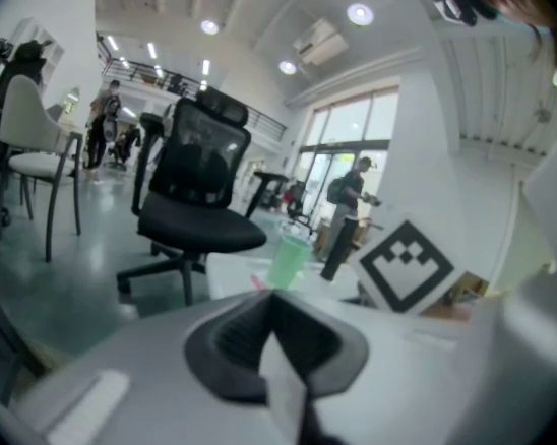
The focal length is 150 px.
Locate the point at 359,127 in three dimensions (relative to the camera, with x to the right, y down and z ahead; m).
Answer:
(2.164, -2.471, 3.388)

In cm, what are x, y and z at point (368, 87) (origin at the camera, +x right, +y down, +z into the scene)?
(251.0, -360.1, 298.0)

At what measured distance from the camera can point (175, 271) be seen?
799 millimetres

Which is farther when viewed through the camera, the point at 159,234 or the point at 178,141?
the point at 178,141

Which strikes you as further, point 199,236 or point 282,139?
point 282,139

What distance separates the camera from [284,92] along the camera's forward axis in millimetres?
4884

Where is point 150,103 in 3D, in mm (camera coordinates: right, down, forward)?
(-3901, -3652, 3032)

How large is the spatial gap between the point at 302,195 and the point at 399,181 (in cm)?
194.9

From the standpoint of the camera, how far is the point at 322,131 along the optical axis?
4.456m

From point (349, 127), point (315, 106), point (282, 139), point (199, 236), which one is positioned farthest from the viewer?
point (282, 139)

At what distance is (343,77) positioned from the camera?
309.2 centimetres

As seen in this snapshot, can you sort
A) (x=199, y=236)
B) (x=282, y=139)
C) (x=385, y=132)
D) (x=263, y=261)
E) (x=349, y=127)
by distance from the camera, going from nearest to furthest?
(x=263, y=261) < (x=199, y=236) < (x=385, y=132) < (x=349, y=127) < (x=282, y=139)

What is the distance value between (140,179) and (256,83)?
246.41 inches

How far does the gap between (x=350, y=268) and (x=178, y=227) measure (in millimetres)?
596

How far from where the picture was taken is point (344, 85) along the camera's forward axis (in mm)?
3402

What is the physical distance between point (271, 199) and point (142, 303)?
4888 mm

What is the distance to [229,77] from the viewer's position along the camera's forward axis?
12.624ft

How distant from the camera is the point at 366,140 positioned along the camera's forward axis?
3.125 m

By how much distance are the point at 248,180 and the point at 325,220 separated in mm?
3448

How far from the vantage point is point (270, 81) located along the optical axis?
14.621 feet

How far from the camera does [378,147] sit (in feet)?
9.405

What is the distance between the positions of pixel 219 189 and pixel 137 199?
458 millimetres

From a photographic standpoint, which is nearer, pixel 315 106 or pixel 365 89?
pixel 365 89
